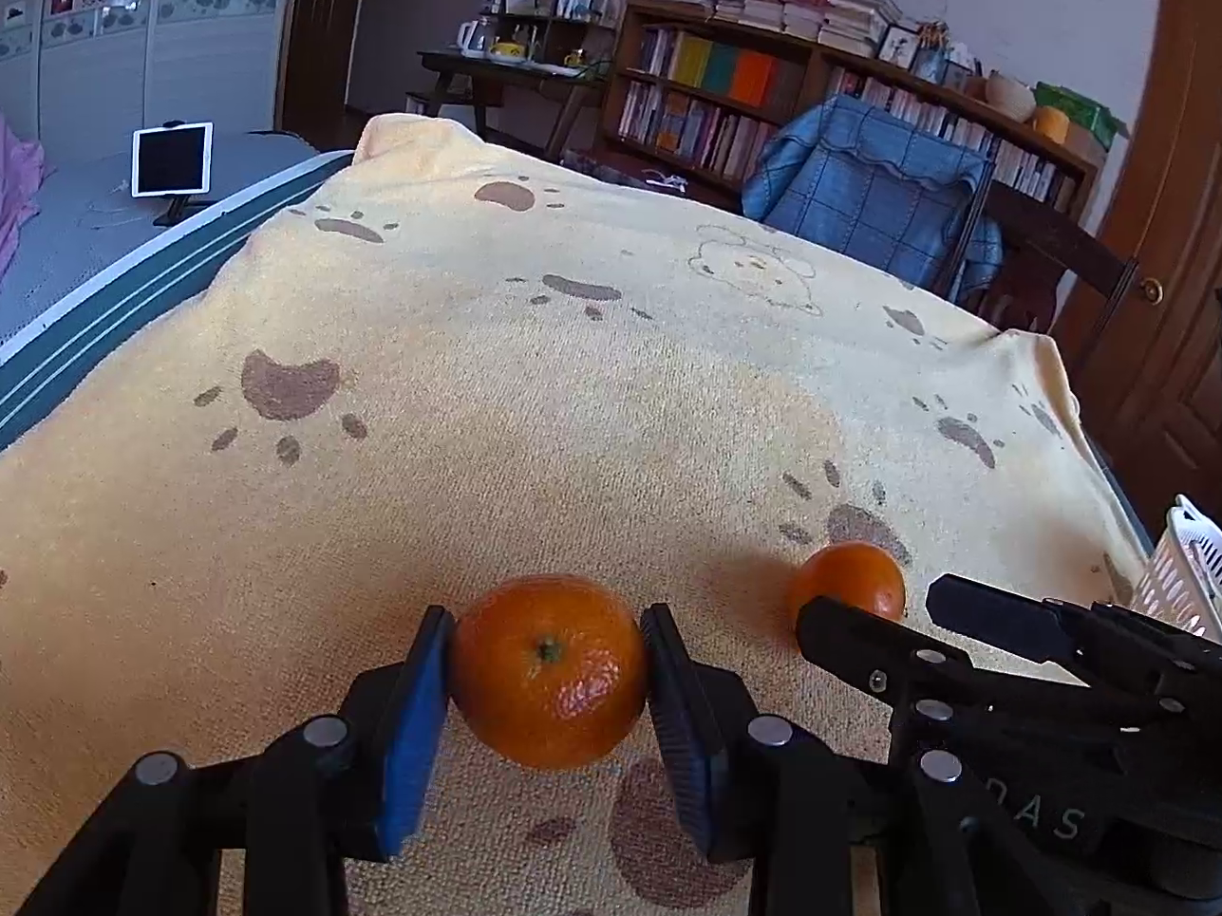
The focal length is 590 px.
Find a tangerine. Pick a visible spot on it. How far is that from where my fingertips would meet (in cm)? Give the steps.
Where the fingertips would meet: at (546, 623), depth ≈ 13.1 cm
Tangerine: at (544, 664), depth ≈ 9.8 cm
Ahead = object depth - fingertip depth = 9.8 - 13.1 = -3.3 cm
Right of the fingertips ≈ 0.0 cm
Down from the fingertips ≈ -0.1 cm
Total distance = √(ahead² + right² + down²) = √((-3.3)² + 0.0² + (-0.1)²) = 3.3 cm
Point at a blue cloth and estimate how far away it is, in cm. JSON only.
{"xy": [850, 180], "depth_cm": 112.2}
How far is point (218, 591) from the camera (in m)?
0.14
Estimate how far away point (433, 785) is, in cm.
12.1
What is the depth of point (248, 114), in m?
2.68
